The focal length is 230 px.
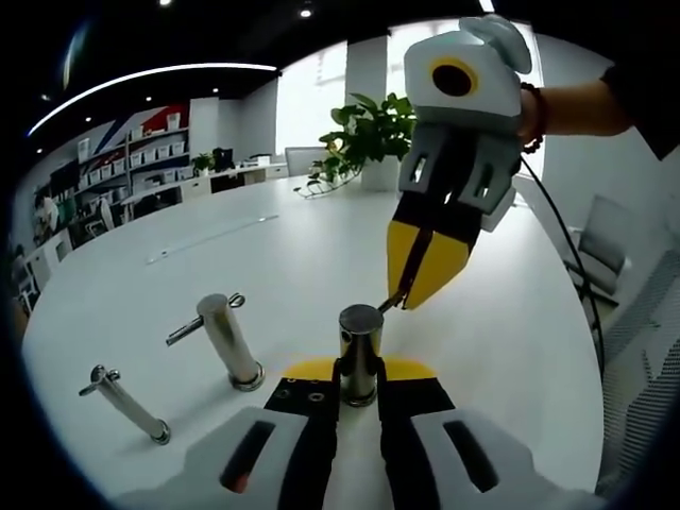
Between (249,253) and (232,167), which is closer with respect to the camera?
(249,253)

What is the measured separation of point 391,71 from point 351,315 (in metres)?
2.94

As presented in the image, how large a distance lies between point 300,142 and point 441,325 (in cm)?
386.5

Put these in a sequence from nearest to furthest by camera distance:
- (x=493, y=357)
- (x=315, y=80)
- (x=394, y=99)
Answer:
(x=493, y=357) → (x=394, y=99) → (x=315, y=80)

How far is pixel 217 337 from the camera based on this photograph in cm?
9.7

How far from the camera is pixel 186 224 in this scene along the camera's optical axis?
1.423ft

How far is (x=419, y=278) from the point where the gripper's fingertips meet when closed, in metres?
0.06

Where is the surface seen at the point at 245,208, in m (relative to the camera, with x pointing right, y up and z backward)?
(-0.282, 0.131, -0.535)

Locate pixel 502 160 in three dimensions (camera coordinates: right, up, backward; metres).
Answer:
(0.089, 0.059, -0.104)

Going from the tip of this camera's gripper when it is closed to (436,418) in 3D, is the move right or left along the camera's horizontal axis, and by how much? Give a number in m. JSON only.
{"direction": "right", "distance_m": 0.022}

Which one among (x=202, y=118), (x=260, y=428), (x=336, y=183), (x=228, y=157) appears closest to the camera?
(x=260, y=428)

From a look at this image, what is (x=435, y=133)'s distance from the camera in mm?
131

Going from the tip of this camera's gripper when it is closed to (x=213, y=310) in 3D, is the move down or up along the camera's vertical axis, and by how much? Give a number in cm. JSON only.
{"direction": "up", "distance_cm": 3.3}

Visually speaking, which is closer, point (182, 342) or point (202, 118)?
point (182, 342)

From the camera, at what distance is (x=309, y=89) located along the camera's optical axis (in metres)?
2.85

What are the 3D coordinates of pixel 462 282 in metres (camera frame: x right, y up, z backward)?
(0.129, -0.028, -0.242)

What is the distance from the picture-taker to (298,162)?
148.8cm

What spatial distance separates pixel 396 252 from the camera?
0.13m

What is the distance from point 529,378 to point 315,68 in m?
4.10

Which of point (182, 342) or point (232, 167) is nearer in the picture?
point (182, 342)

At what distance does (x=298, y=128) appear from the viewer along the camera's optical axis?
3.27 m

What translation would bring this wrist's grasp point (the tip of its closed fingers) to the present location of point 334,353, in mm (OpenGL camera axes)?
(-17, -10, -38)

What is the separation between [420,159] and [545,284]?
269mm

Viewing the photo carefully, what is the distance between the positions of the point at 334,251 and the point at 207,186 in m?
2.74

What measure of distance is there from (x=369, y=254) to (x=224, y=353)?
0.746ft

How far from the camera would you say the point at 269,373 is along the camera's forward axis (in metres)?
0.13

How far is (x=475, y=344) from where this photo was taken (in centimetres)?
15.6
